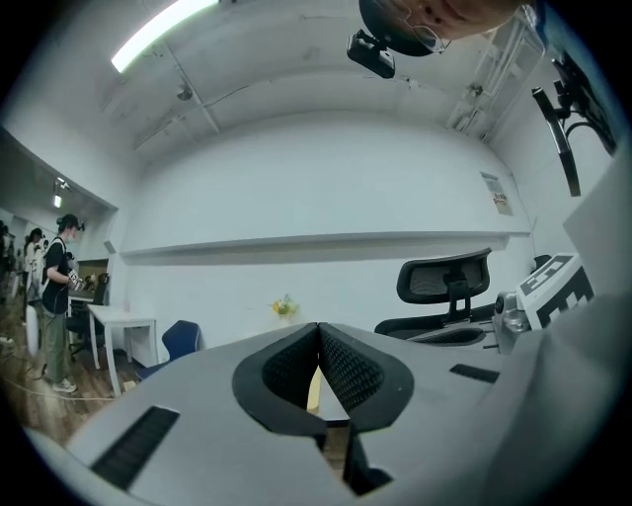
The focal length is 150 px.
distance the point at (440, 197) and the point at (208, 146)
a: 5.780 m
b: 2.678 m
b
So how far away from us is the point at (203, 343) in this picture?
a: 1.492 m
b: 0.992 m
b
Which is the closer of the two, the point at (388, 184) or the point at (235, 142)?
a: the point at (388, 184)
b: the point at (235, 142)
a
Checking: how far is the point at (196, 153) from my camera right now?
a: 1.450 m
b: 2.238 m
a
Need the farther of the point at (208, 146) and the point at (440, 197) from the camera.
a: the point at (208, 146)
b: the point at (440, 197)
a
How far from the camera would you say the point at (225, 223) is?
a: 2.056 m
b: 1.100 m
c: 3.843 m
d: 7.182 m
b
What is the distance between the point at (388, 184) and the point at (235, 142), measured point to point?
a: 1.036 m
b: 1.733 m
b
